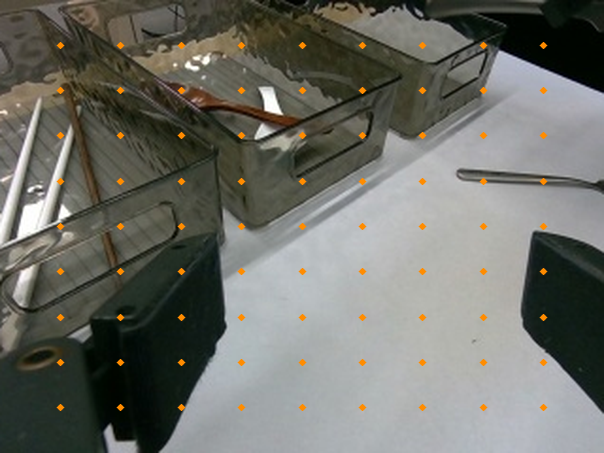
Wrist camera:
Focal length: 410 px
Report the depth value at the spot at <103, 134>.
0.363 metres
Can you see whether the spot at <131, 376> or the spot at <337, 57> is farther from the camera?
the spot at <337, 57>
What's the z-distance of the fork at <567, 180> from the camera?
0.349 metres
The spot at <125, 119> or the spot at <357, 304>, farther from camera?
the spot at <125, 119>
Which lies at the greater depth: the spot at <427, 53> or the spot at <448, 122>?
the spot at <427, 53>
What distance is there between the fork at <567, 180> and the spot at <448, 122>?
0.128 metres
